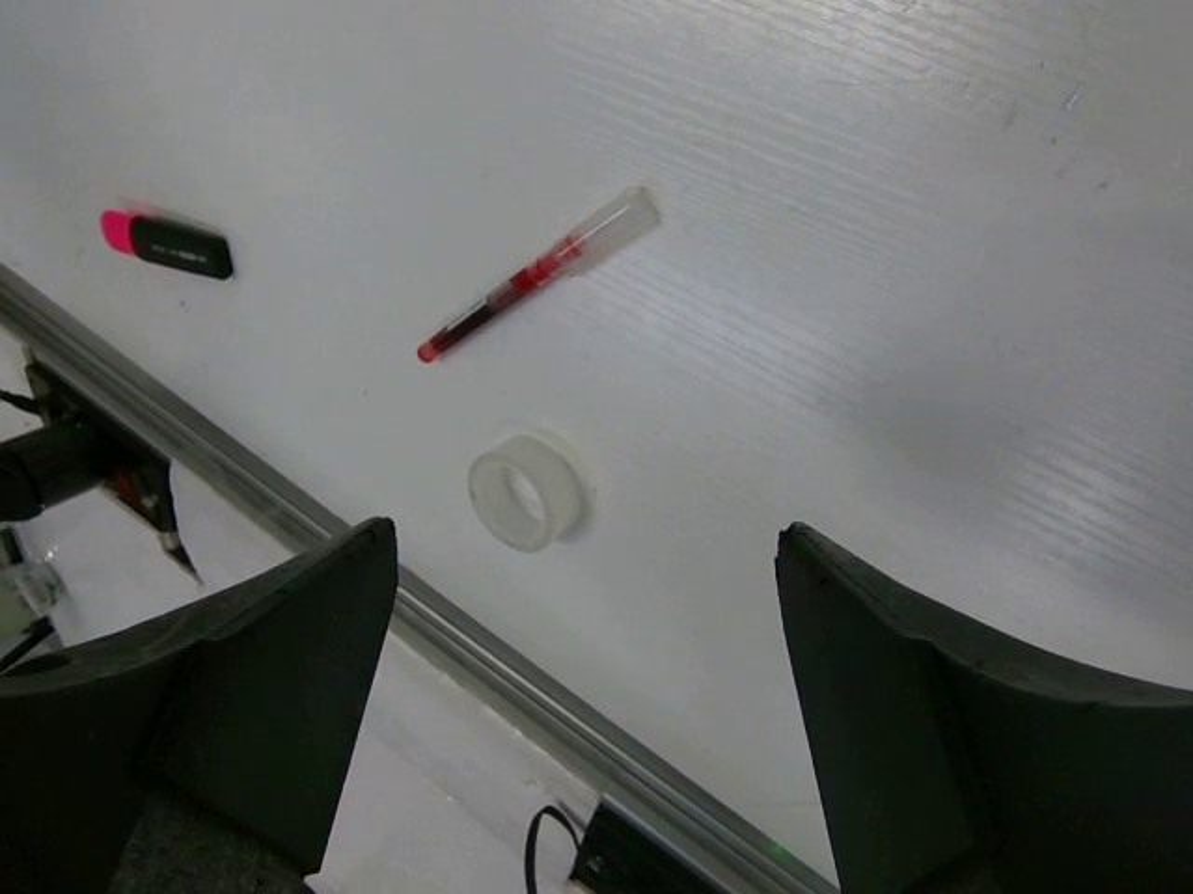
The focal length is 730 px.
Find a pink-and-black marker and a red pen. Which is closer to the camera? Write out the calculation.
Pink-and-black marker: pixel (159, 241), depth ≈ 41.4 cm
Red pen: pixel (630, 213), depth ≈ 25.6 cm
Depths: 25.6 < 41.4
Closer to the camera: red pen
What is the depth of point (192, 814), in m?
0.078
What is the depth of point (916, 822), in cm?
8.0
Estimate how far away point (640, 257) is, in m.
0.262
